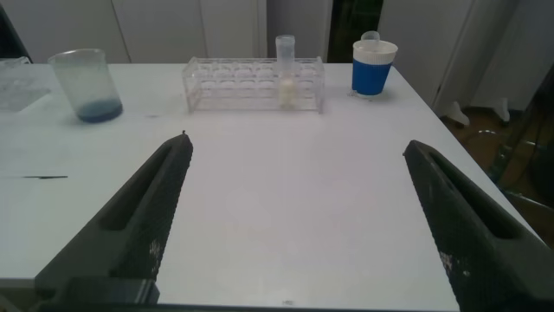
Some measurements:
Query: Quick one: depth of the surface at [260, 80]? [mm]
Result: 507 mm
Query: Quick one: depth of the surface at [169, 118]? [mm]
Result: 487 mm
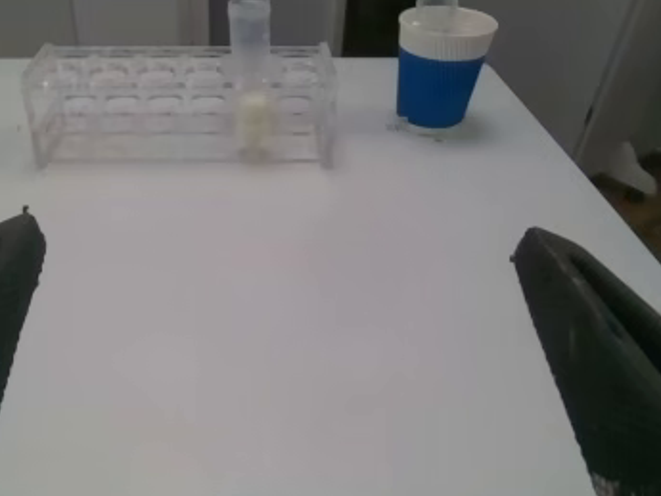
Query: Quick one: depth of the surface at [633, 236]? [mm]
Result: 460 mm
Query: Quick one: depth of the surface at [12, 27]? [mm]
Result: 1295 mm
